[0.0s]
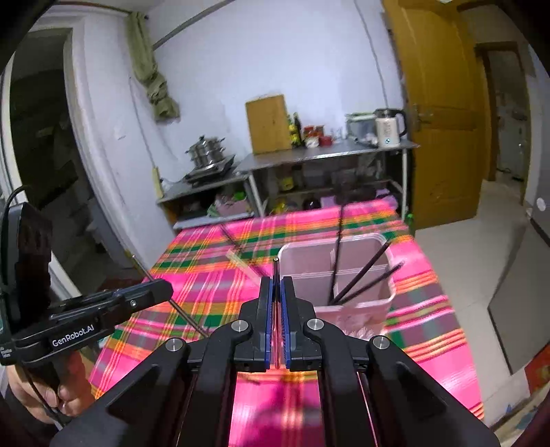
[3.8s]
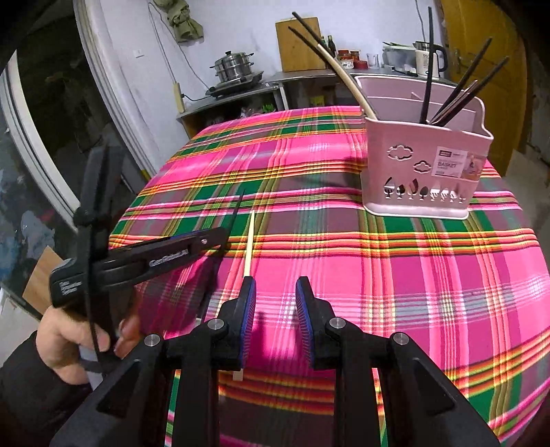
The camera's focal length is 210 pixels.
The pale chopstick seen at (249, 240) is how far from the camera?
roughly 0.8 ft
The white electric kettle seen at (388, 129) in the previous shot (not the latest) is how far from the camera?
roughly 3.3 ft
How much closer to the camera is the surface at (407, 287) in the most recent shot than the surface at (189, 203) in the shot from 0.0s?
4.7 ft
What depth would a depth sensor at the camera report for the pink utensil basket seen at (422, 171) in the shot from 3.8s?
roughly 0.5 ft
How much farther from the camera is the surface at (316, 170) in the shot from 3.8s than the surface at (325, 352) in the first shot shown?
0.8 ft
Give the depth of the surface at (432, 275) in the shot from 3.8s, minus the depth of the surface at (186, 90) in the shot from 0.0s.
-4.0 ft
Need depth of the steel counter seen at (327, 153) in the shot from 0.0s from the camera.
roughly 3.9 ft
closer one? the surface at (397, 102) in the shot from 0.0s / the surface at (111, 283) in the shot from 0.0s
the surface at (397, 102) in the shot from 0.0s
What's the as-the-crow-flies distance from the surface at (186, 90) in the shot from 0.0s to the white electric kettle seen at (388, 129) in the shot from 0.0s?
roughly 5.2 ft
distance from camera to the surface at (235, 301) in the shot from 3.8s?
roughly 0.3 ft
